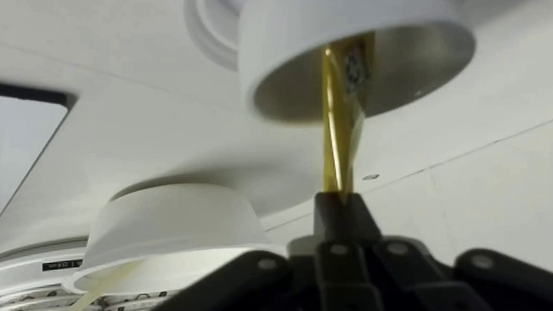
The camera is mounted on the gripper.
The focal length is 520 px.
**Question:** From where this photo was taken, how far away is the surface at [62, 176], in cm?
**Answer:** 29.6

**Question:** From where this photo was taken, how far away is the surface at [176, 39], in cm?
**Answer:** 19.2

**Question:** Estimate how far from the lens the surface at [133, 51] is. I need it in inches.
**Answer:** 7.6

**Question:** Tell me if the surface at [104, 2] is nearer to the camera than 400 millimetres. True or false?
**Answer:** True.

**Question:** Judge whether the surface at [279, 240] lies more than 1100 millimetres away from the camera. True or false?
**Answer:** False.

